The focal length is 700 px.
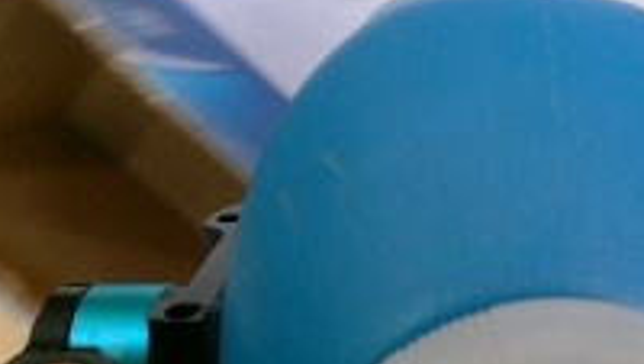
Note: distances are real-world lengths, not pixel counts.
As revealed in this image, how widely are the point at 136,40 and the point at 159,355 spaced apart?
18.1cm

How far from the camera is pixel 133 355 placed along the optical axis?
0.100 m

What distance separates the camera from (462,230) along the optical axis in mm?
79

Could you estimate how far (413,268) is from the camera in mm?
79

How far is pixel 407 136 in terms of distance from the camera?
0.085m

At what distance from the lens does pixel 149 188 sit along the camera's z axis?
1.368 ft

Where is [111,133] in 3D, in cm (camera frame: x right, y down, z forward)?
(-11.7, -2.6, 41.5)

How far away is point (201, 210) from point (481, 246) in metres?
0.350

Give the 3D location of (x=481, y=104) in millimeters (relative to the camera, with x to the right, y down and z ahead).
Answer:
(20, -9, 85)

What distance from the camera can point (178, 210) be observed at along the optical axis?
0.416m

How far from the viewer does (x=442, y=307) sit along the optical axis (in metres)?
0.077

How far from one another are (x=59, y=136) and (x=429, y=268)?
0.353 m

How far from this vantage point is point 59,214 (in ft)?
1.092

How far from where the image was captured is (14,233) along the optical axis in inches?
11.71

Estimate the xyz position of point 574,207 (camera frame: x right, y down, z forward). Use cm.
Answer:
(2.9, 0.3, 7.8)
